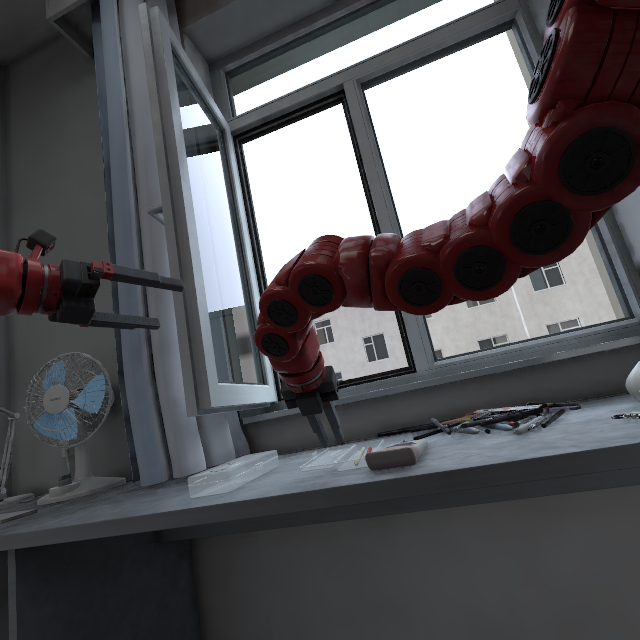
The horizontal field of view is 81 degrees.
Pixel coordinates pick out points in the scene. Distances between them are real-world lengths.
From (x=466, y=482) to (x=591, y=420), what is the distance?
0.286 metres

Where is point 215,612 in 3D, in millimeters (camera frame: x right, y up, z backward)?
(-285, -797, -1021)

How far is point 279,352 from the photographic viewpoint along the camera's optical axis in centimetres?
49.1

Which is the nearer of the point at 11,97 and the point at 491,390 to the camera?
the point at 491,390

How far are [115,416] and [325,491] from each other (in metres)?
0.991

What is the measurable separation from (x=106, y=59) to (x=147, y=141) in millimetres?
370

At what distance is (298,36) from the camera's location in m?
1.453

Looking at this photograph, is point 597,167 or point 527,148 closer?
point 597,167

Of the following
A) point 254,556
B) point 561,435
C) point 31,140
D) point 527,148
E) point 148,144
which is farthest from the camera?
point 31,140

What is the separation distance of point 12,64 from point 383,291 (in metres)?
2.232

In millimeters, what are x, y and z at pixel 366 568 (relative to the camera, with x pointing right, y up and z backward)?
(115, -614, -925)

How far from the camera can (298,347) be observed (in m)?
0.485

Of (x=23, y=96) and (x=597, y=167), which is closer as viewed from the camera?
(x=597, y=167)

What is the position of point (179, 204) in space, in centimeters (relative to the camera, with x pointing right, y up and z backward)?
(-32.3, 26.5, -86.0)

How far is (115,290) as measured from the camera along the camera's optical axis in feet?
3.623

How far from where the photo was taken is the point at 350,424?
990 millimetres

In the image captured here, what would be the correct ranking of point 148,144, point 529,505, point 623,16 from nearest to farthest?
point 623,16 < point 529,505 < point 148,144

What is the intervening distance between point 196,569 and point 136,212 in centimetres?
105.2

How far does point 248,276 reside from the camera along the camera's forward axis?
124.9 cm

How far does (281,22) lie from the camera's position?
144.7 cm

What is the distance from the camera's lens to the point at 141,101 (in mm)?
1177

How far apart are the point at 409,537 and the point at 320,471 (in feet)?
1.460

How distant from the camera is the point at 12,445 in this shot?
1331 millimetres
